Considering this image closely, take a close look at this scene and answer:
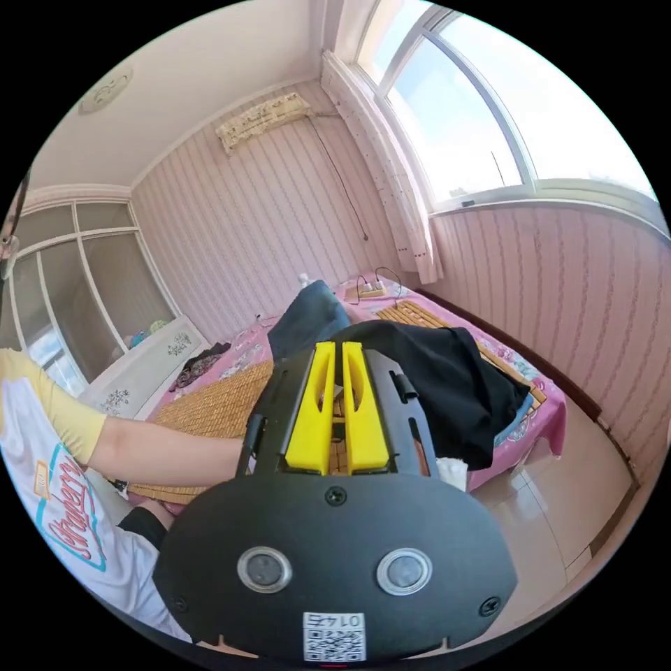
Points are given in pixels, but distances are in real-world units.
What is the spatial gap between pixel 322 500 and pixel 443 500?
3.4cm

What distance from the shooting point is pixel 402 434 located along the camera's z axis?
0.065 m

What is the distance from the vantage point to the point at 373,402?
0.255 ft

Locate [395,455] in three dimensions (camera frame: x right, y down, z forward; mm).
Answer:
(20, 38, 59)

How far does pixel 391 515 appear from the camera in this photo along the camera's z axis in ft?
0.124

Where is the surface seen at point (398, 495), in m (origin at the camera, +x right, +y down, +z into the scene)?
(0.017, 0.041, 0.042)

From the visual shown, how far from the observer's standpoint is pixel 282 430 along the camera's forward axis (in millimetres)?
66

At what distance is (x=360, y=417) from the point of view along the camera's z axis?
72 millimetres

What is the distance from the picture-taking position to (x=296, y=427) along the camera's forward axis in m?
0.068

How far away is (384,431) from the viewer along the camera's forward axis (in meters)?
0.067

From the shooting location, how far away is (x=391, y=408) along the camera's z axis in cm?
7.4

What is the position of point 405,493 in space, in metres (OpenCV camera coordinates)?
(0.019, 0.041, 0.043)

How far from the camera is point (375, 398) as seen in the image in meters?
0.079
